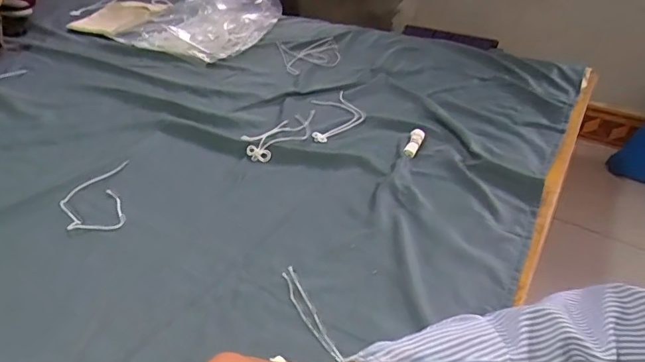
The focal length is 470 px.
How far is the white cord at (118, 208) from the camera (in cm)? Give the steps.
Opposite edges: (117, 166), (117, 229)
Actual size ~ 7.8 cm
Apparent size = 229 - 166 = 63 px
Depth = focal length * actual size / apparent size = 470 * 7.8 / 63 = 58.2 cm
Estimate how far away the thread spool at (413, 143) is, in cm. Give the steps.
Opposite edges: (420, 129), (407, 155)
Actual size ~ 4.2 cm
Apparent size = sqrt((420 - 407)**2 + (155 - 129)**2) = 29 px
Depth = focal length * actual size / apparent size = 470 * 4.2 / 29 = 68.1 cm
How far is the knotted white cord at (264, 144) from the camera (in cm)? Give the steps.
Opposite edges: (241, 139), (315, 110)
Actual size ~ 11.9 cm
Apparent size = sqrt((315 - 241)**2 + (139 - 110)**2) = 79 px
Depth = focal length * actual size / apparent size = 470 * 11.9 / 79 = 70.8 cm
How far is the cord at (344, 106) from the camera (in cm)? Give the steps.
Opposite edges: (313, 141), (364, 112)
Actual size ~ 9.3 cm
Apparent size = sqrt((364 - 313)**2 + (141 - 112)**2) = 59 px
Depth = focal length * actual size / apparent size = 470 * 9.3 / 59 = 74.1 cm
